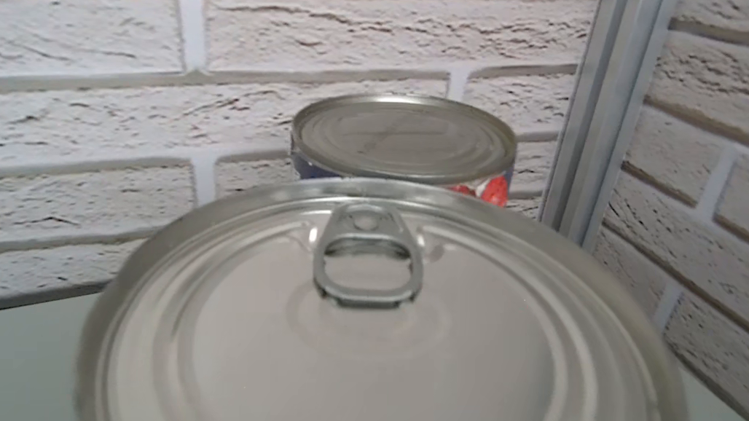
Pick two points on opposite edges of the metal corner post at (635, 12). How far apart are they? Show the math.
Physical size ≈ 4.6 cm
Opposite edges: (598, 0), (668, 24)
Apparent size = √((668 − 598)² + (24 − 0)²) = 74 px
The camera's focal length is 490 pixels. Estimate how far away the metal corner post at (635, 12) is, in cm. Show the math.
Depth = focal length × physical size / apparent size = 490 × 4.6 / 74 = 30.5 cm
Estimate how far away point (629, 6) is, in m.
0.315
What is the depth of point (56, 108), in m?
0.272
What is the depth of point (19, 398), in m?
0.197
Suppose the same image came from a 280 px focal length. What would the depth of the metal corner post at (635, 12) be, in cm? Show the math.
Depth = focal length × physical size / apparent size = 280 × 4.6 / 74 = 17.4 cm
